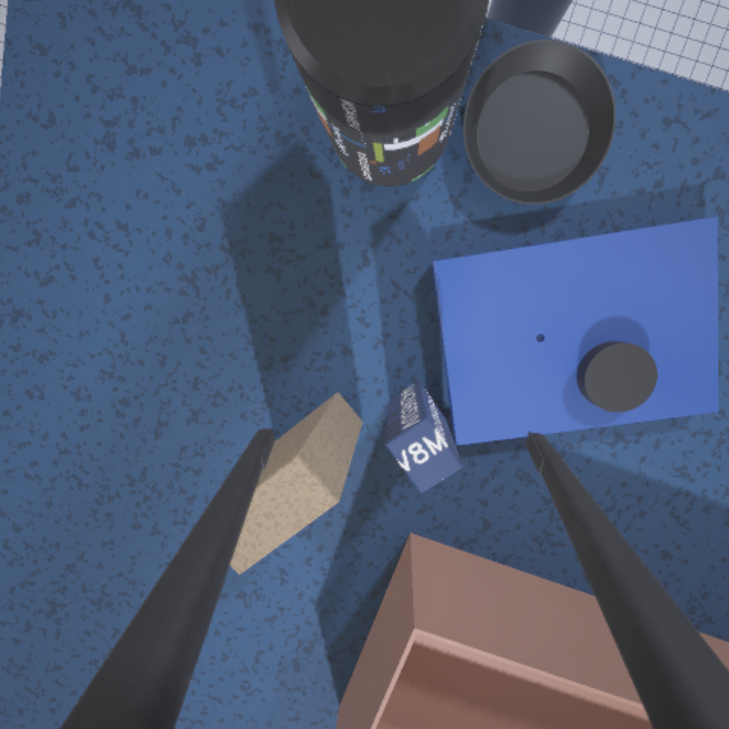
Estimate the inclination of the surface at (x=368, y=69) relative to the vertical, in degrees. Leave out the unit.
90
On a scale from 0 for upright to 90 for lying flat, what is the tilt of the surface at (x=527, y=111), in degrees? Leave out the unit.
90
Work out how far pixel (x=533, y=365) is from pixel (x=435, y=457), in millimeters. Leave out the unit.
99
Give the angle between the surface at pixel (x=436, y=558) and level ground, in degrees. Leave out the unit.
90
